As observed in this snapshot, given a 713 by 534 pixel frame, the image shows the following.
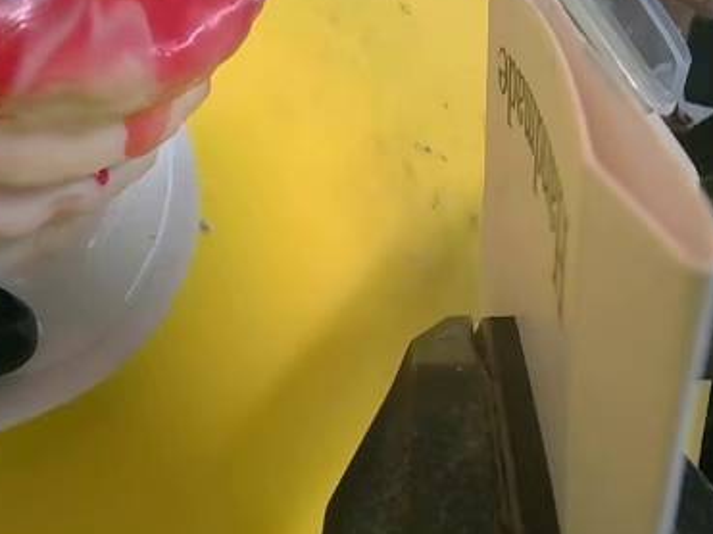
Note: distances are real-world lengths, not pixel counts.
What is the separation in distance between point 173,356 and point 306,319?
0.040 m

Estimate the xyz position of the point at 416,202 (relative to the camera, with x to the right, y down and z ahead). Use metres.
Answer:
(0.020, -0.021, 0.252)

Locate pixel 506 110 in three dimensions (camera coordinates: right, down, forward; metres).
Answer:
(0.019, -0.019, 0.093)

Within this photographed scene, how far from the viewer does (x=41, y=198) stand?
11.2 cm

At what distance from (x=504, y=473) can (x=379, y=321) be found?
0.150 m

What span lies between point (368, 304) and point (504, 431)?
148mm

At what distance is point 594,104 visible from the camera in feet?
0.203

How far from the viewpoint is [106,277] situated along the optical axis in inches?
5.54

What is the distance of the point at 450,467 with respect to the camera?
6.2cm

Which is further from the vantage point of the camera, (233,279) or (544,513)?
(233,279)

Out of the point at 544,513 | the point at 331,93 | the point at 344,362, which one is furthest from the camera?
the point at 331,93

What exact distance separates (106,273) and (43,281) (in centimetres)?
1.2

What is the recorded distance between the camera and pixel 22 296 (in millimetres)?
128

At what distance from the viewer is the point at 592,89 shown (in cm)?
6.3

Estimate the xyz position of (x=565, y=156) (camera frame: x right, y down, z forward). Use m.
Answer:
(0.018, -0.009, 0.062)

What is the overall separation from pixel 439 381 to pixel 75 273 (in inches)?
3.41

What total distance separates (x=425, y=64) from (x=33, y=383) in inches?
8.79

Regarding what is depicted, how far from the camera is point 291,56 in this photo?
242mm

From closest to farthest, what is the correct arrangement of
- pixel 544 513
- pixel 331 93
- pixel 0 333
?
pixel 544 513, pixel 0 333, pixel 331 93

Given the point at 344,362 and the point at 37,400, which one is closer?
the point at 37,400

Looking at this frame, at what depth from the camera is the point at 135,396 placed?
0.492ft

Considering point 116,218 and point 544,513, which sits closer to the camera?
point 544,513

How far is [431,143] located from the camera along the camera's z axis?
0.912 ft
